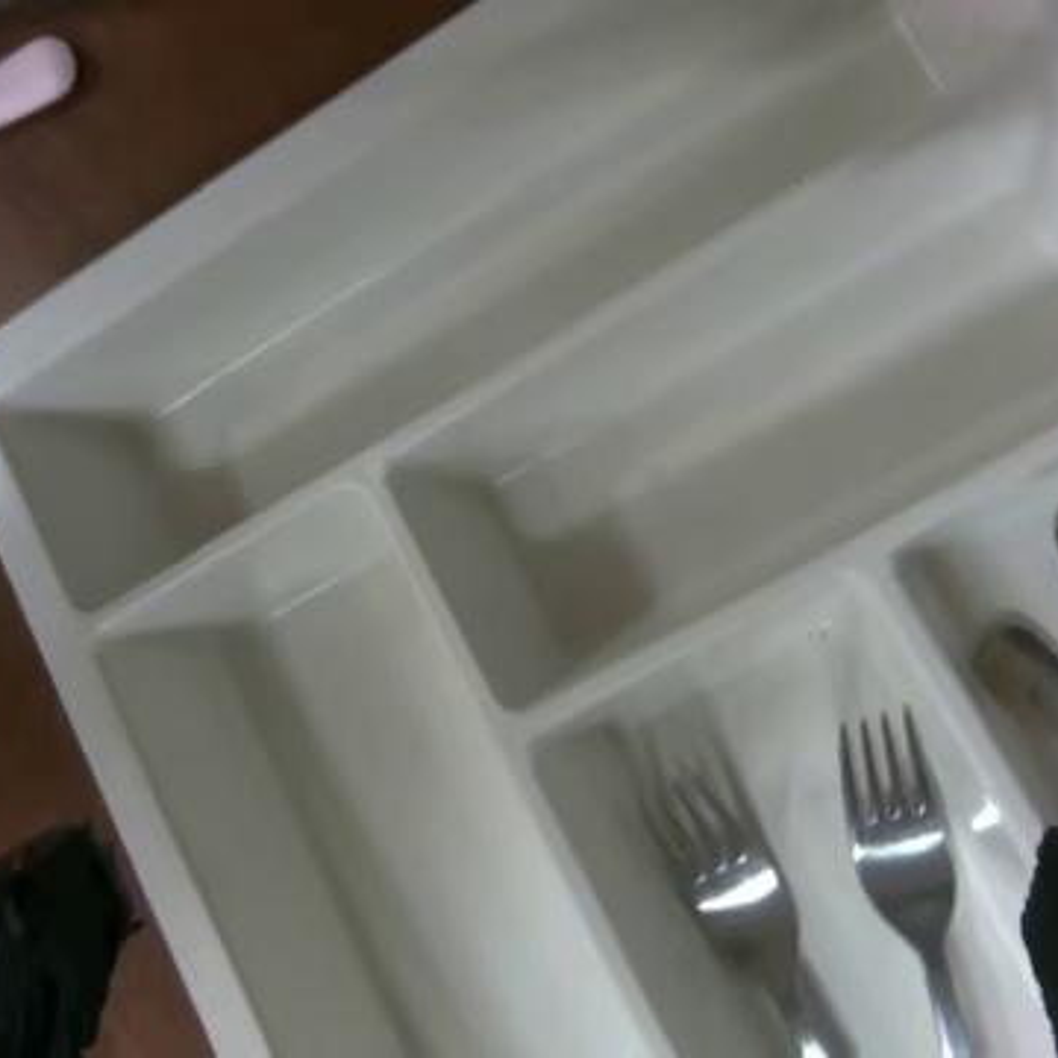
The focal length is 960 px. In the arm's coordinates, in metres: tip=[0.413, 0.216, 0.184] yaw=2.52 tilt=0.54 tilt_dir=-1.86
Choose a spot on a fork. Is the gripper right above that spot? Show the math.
Fork: at (897, 836)
Going straight down, the gripper lands at: (689, 696)
Gap right in the picture ≈ 0.057 m
Gap up in the picture ≈ -0.038 m
Picture right, in the arm's axes = (cos(yaw), sin(yaw)) = (cos(2.52), sin(2.52)) = (-0.813, 0.582)
Picture up, in the arm's axes = (-sin(yaw), cos(yaw)) = (-0.582, -0.813)
Move = gap right * picture right + gap up * picture up = 0.057 * (-0.813, 0.582) + (-0.038) * (-0.582, -0.813) = (-0.024, 0.064) m
New position = tip + move = (0.413, 0.216) + (-0.024, 0.064) = (0.389, 0.280) m
Length of the move = sqrt((-0.024)^2 + 0.064^2) = 0.068 m
Lined up (within 0.02 m)? 0.068 >= 0.02, so no
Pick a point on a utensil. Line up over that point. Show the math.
Utensil: at (27, 83)
Going straight down, the gripper lands at: (689, 696)
Gap right in the picture ≈ -0.237 m
Gap up in the picture ≈ 0.212 m
Picture right, in the arm's axes = (cos(yaw), sin(yaw)) = (cos(2.52), sin(2.52)) = (-0.813, 0.582)
Picture up, in the arm's axes = (-sin(yaw), cos(yaw)) = (-0.582, -0.813)
Move = gap right * picture right + gap up * picture up = -0.237 * (-0.813, 0.582) + 0.212 * (-0.582, -0.813) = (0.069, -0.310) m
New position = tip + move = (0.413, 0.216) + (0.069, -0.310) = (0.482, -0.094) m
Length of the move = sqrt(0.069^2 + (-0.310)^2) = 0.318 m
Lined up already (within 0.02 m)? 0.318 >= 0.02, so no
